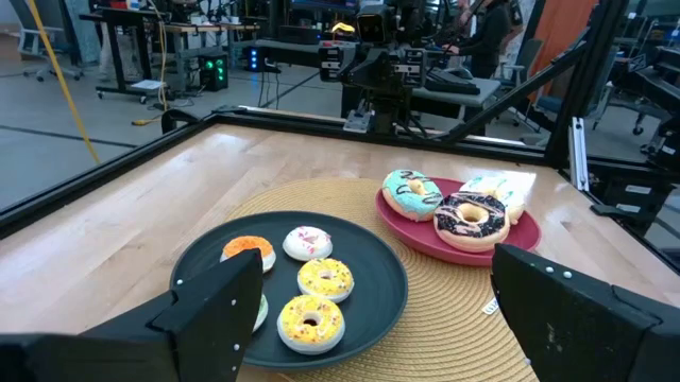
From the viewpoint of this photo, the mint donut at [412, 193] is 0.432m away.
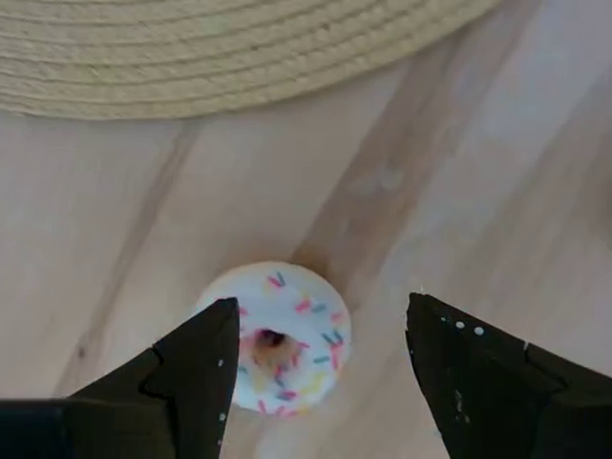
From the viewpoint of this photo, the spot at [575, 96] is 0.124m away.
